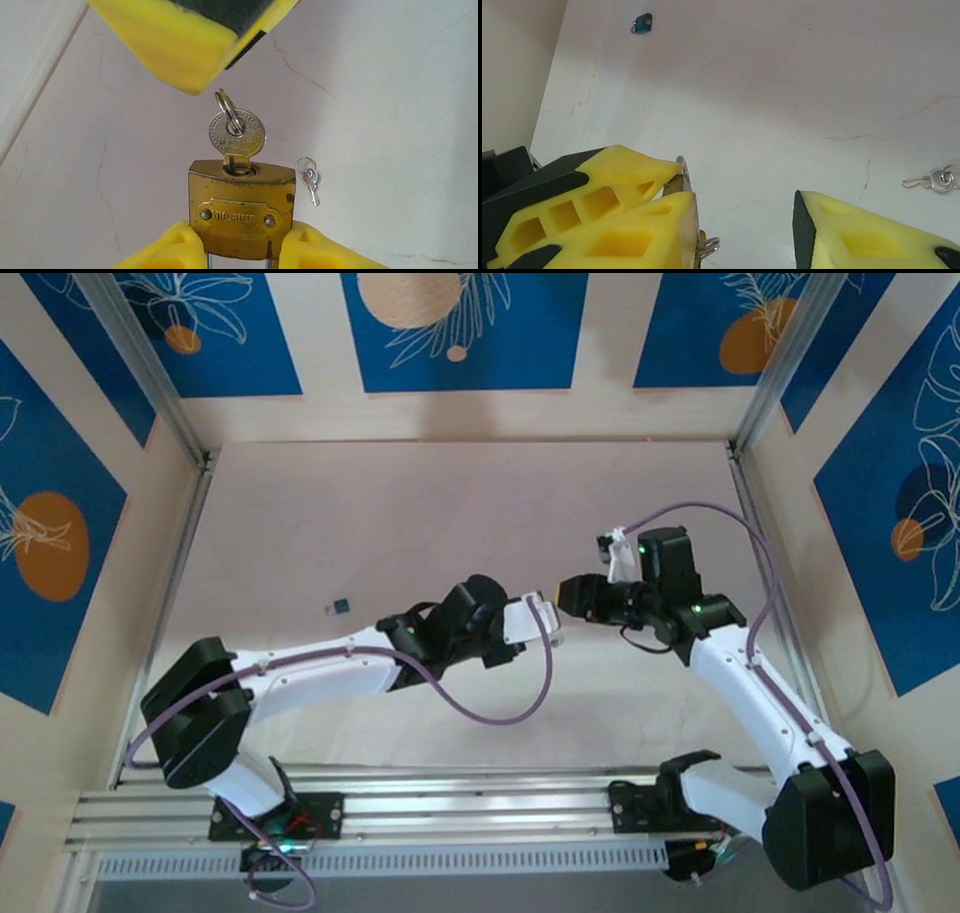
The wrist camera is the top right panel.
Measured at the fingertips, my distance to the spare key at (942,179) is 17 cm.
